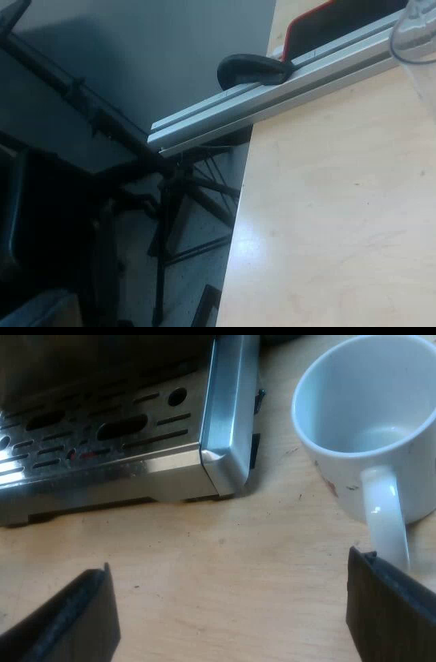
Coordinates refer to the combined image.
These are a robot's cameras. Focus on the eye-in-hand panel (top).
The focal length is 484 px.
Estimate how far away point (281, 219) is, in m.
0.386
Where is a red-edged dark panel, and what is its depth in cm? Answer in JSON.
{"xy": [336, 20], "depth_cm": 46.1}
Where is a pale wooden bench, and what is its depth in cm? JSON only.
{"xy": [345, 265], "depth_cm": 32.8}
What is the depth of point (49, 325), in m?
0.104
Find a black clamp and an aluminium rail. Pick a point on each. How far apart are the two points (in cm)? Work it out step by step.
Black clamp: at (249, 70), depth ~ 45.3 cm
Aluminium rail: at (304, 79), depth ~ 43.0 cm
Offset in the image plane ~ 5.1 cm
Depth offset = 45.3 - 43.0 = 2.3 cm
Straight-line distance = sqrt(offset in the image plane**2 + depth offset**2) = sqrt(5.1**2 + 2.3**2) = 5.6 cm
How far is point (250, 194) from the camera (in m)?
0.423
